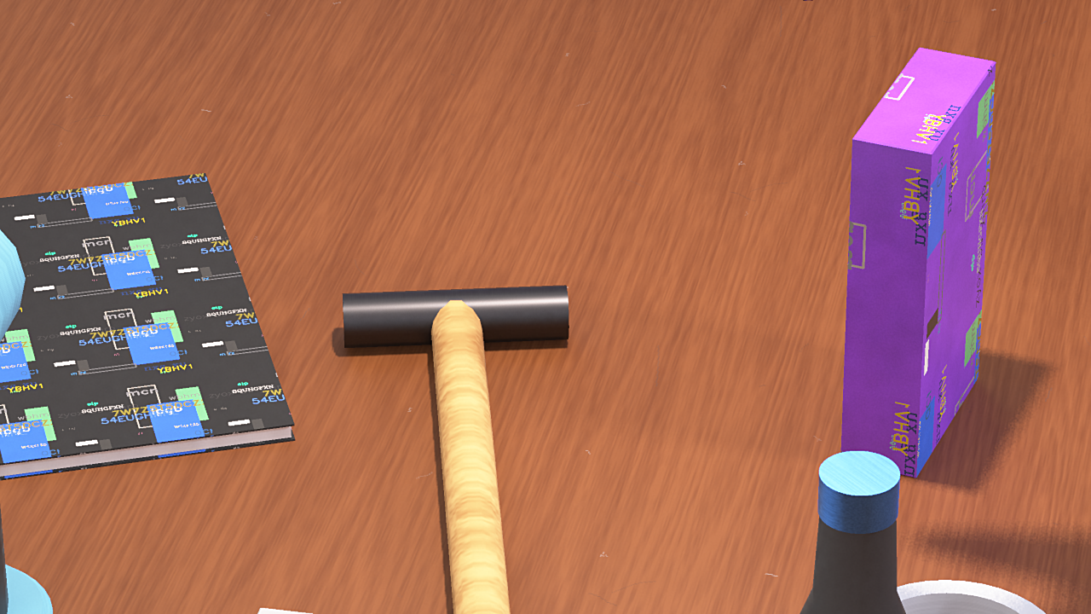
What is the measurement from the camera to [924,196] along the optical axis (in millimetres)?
1917

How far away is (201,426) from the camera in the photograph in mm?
2019

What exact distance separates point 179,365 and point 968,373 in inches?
14.99

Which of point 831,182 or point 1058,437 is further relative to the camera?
point 831,182

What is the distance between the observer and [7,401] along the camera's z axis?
203.9cm

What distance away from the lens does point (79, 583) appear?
6.318 feet

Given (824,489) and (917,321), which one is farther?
(917,321)

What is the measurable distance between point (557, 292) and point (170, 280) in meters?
0.199

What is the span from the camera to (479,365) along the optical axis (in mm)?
2042

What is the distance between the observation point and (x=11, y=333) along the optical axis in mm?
2092

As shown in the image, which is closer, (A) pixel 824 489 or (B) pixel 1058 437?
(A) pixel 824 489

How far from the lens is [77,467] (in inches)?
78.94

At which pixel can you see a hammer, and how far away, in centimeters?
(464, 405), 200.4 centimeters

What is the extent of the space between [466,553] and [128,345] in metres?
0.263

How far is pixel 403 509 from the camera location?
197.6cm

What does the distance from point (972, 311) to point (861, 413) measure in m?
0.086

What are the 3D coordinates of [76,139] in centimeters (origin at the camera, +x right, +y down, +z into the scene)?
(-25.0, -8.9, 227.9)

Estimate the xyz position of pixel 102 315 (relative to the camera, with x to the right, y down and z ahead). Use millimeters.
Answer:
(-218, 4, 2106)
